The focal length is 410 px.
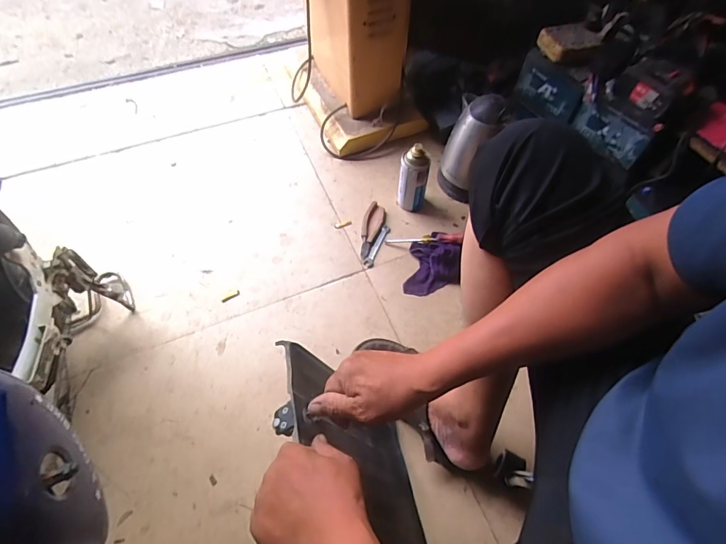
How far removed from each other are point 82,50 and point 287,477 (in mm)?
1630

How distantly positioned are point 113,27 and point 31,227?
991mm

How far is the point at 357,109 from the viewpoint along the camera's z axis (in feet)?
3.536

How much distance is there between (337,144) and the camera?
107.0 cm

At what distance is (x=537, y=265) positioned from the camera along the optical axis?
425 millimetres

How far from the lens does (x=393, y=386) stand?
0.429 meters

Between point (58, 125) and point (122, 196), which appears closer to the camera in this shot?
point (122, 196)

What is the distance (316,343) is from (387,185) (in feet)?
1.474

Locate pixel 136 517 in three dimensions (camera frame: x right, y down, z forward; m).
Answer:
(-0.360, 0.391, 0.691)

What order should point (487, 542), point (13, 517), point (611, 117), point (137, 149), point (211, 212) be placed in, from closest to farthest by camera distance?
point (13, 517)
point (487, 542)
point (611, 117)
point (211, 212)
point (137, 149)

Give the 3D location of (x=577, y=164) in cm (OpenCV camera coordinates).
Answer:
(23.1, -11.6, 43.1)

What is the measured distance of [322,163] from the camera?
1061mm

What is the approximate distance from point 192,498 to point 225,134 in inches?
33.52

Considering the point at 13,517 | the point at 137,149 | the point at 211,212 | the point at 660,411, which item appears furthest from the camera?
the point at 137,149

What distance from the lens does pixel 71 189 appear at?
40.51 inches

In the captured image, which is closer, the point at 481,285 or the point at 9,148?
the point at 481,285

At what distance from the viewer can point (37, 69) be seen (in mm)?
1332

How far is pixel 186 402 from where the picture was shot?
0.773 metres

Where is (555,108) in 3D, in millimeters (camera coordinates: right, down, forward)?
(423, -359, 877)

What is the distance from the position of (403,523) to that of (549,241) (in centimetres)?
43.3

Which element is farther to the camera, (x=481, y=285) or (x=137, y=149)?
(x=137, y=149)

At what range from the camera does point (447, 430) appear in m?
0.643

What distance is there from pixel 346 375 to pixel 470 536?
420mm
